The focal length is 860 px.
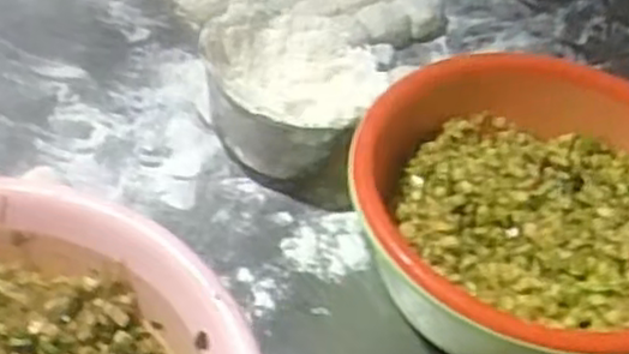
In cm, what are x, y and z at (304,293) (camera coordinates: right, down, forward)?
(-0.8, 9.1, 66.8)

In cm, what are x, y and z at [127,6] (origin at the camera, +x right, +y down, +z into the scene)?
(-19.2, -17.5, 87.3)

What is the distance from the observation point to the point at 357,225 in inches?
28.23

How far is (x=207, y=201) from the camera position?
0.71 metres

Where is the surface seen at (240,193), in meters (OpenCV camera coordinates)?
(-0.063, 0.014, 0.721)

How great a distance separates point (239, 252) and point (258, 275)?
27mm

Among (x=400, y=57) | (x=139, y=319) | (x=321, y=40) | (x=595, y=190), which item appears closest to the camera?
(x=139, y=319)

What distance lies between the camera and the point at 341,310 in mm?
664

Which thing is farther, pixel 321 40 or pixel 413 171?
pixel 321 40

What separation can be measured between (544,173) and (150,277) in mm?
328

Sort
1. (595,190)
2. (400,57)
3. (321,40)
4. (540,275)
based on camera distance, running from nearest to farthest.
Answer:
(540,275) → (595,190) → (321,40) → (400,57)

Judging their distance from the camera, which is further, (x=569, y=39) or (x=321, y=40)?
(x=569, y=39)

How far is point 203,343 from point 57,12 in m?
0.48

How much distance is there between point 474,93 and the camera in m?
0.71

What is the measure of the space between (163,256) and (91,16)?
42.0cm

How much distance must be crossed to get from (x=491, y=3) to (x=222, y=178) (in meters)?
0.40

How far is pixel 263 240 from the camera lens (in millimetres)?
698

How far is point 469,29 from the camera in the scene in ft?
2.98

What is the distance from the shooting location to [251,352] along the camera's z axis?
0.48 metres

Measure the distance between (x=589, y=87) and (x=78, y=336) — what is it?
43.7 cm

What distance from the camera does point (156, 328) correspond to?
546 millimetres

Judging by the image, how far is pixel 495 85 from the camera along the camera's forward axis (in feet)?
2.33

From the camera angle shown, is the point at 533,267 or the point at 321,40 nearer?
the point at 533,267
